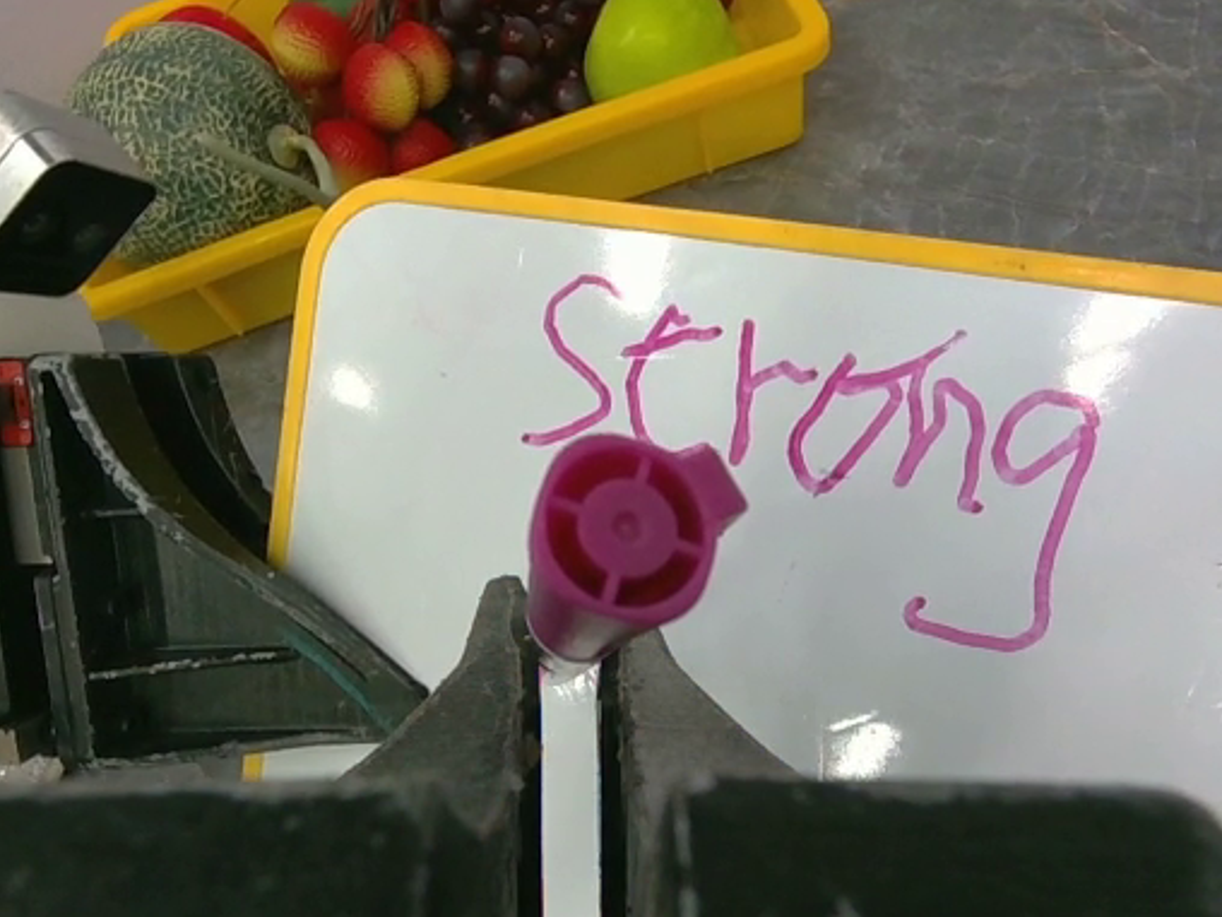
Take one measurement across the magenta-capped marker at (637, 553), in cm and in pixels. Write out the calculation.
True span ≈ 1.4 cm
Endpoints: (531, 542), (712, 562)
Apparent span = sqrt((712 - 531)^2 + (562 - 542)^2) = 182 px
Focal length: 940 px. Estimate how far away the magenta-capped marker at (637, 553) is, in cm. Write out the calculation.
Depth = focal length * true span / apparent span = 940 * 1.4 / 182 = 7.2 cm
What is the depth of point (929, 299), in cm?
18.4
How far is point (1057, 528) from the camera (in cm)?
17.8
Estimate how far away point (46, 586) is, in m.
0.22
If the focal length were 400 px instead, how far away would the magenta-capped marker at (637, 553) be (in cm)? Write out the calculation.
Depth = focal length * true span / apparent span = 400 * 1.4 / 182 = 3.1 cm
